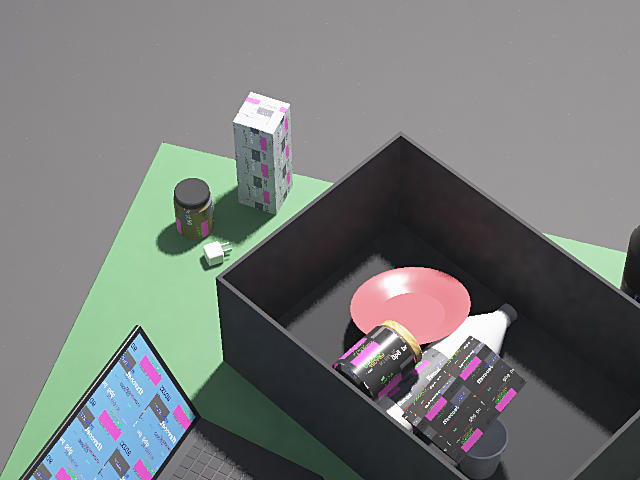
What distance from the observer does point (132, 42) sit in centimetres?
417.7

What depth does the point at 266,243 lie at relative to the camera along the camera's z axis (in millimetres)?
2785

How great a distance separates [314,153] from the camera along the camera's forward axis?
13.027ft

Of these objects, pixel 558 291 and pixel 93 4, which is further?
pixel 93 4

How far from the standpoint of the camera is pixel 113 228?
151.65 inches

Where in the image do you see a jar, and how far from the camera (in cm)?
[193, 209], 299.6 cm

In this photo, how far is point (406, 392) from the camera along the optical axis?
2.768m

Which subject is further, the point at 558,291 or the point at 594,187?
the point at 594,187

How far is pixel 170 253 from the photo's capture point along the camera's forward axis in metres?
3.047

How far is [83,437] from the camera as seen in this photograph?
2.650 metres

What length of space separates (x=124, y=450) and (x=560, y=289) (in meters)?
0.704

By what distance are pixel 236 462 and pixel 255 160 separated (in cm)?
51.1

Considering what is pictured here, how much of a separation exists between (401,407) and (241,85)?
4.893 ft

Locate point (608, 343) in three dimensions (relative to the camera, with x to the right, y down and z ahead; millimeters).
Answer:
(439, 158, 2820)

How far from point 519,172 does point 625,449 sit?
1.372 meters

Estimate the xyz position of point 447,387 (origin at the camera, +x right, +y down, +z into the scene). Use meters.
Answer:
(0.182, 0.211, 2.648)

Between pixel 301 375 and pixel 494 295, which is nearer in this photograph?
pixel 301 375

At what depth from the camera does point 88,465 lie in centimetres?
266.1
